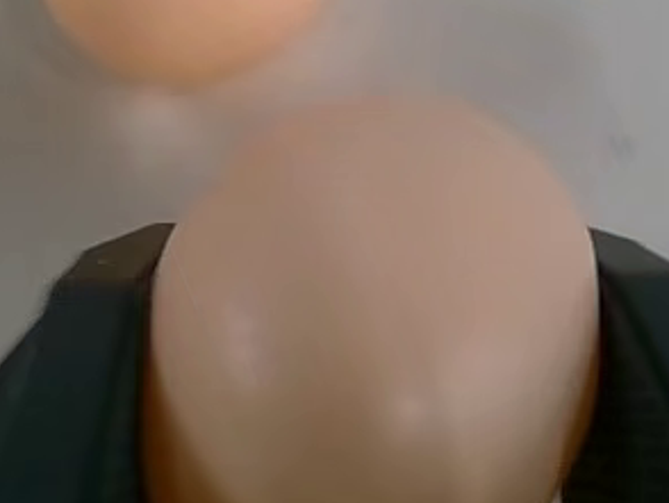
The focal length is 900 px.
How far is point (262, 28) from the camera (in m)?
0.12
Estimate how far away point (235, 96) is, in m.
0.13
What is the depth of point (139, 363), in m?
0.07
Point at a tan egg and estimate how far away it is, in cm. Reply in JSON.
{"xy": [374, 335], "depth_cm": 6.6}
